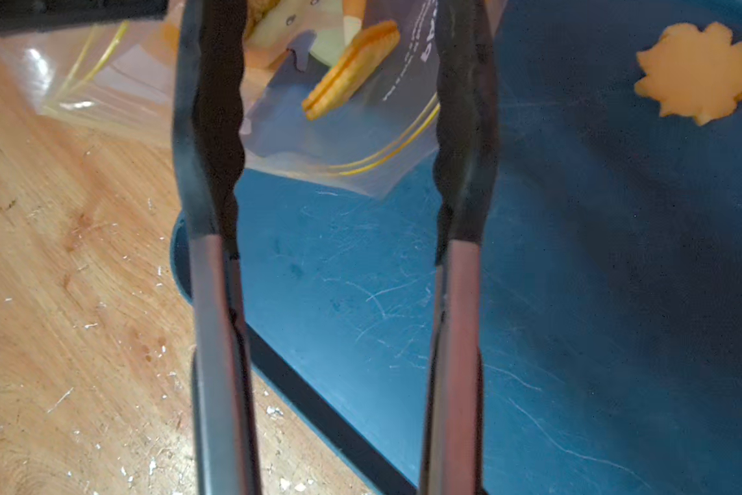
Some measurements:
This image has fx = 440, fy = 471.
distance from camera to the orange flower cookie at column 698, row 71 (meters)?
The orange flower cookie at column 698, row 71 sits about 0.190 meters away.
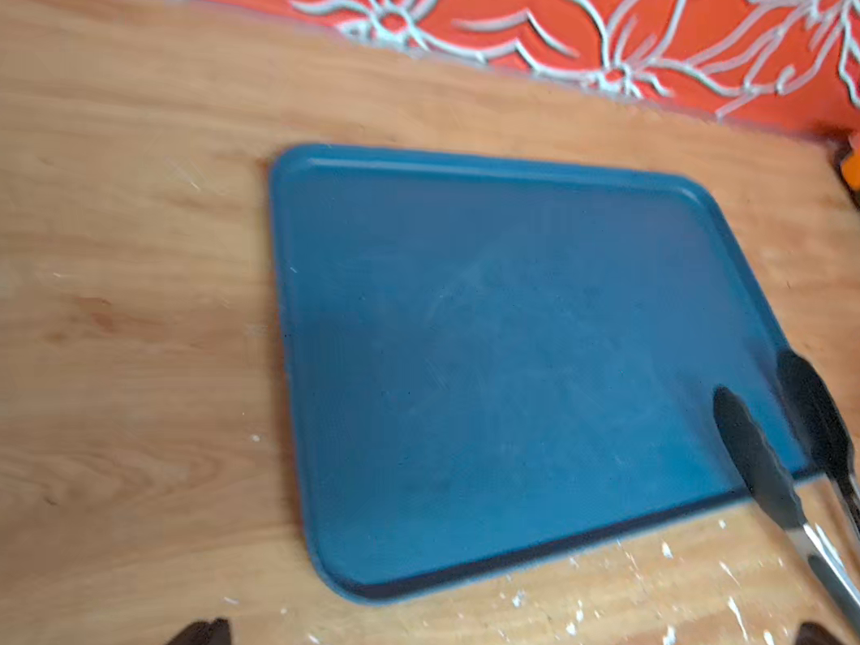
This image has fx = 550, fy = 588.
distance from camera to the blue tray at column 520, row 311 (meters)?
The blue tray at column 520, row 311 sits about 0.370 meters away.
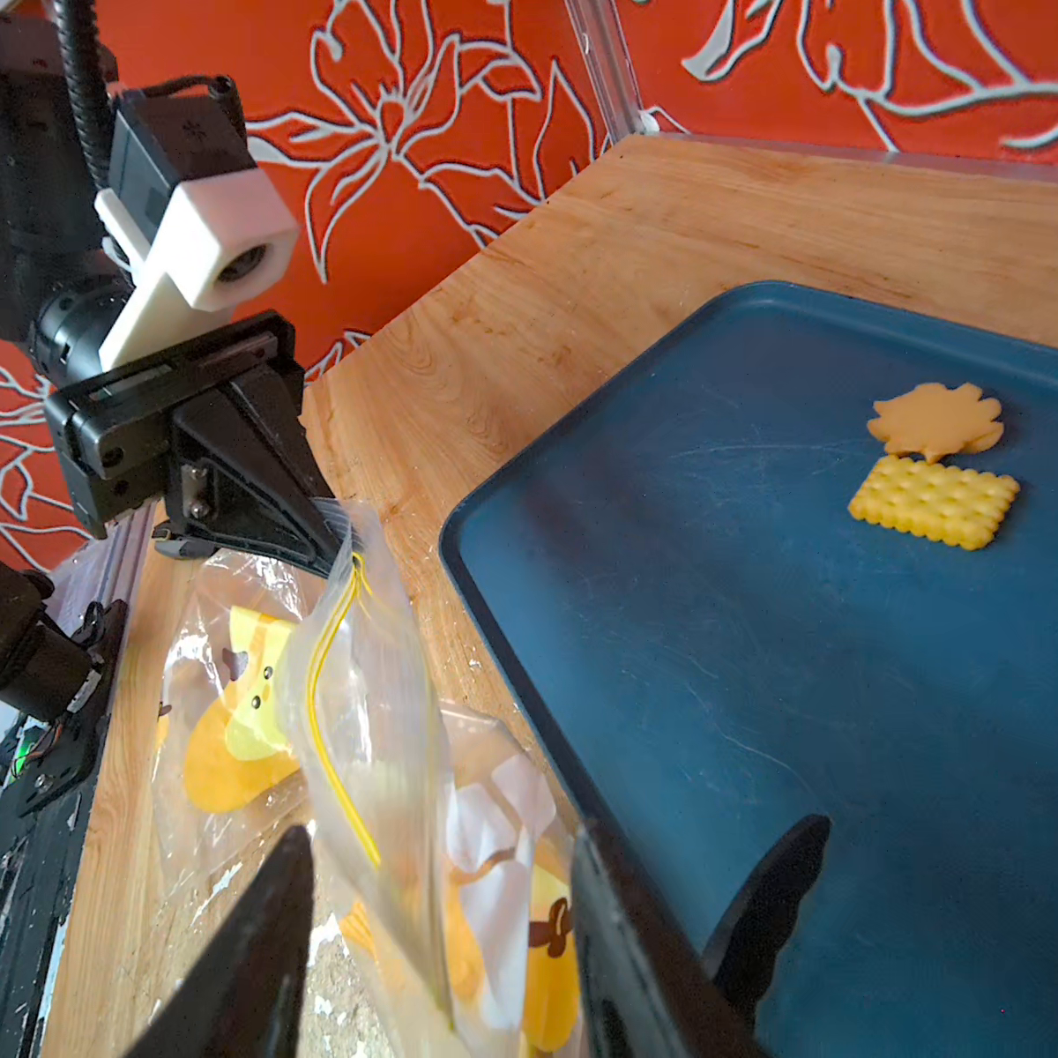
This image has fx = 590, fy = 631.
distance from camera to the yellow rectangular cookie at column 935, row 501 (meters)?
The yellow rectangular cookie at column 935, row 501 sits about 0.241 meters away.
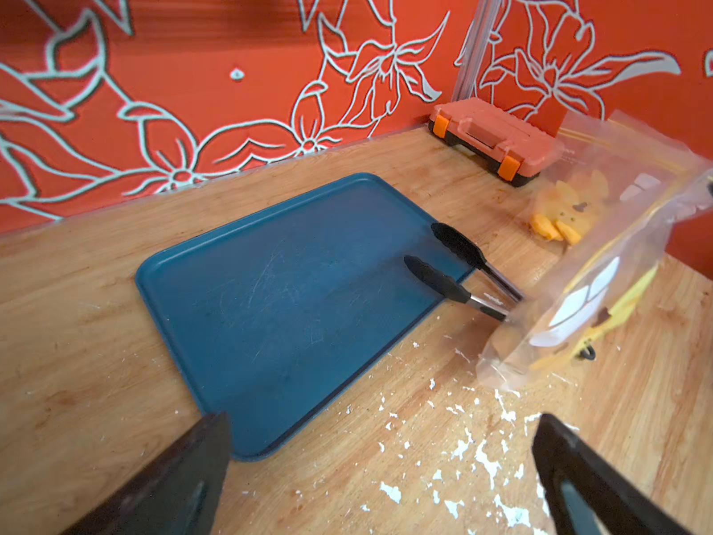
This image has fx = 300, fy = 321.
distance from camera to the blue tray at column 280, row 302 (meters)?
The blue tray at column 280, row 302 sits about 0.358 meters away.
